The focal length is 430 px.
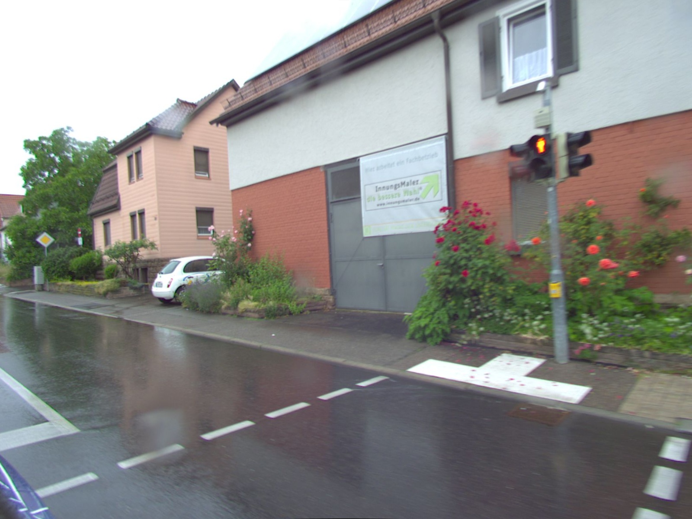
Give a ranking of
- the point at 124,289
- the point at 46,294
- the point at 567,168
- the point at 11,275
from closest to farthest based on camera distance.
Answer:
the point at 567,168
the point at 124,289
the point at 46,294
the point at 11,275

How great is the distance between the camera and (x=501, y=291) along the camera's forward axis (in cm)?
635

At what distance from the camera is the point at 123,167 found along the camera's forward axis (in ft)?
69.3

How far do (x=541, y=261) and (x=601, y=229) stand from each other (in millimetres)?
1484

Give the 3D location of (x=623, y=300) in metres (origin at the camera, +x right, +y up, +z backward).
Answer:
(4.03, -0.58, -6.25)

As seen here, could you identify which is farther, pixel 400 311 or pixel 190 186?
pixel 190 186

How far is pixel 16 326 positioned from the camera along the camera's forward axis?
100 ft

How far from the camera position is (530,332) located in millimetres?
6401

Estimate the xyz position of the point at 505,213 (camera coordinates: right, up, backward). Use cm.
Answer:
(306, 87, -827)

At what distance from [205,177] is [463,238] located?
16576 millimetres

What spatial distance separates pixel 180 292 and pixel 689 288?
13084 mm

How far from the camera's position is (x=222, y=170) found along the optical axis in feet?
69.7

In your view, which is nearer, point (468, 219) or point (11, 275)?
point (468, 219)

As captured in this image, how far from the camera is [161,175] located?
62.4 feet

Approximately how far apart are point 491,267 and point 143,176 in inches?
700

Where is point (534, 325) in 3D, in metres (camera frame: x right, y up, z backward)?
(2.81, -0.96, -6.43)

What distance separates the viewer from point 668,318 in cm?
614

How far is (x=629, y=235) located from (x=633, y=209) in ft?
1.74

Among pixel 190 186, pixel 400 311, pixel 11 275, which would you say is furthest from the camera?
pixel 11 275

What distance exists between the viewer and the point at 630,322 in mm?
5660

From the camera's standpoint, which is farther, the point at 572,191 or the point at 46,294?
the point at 46,294

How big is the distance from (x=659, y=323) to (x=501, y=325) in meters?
2.01

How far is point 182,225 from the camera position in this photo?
19643 millimetres
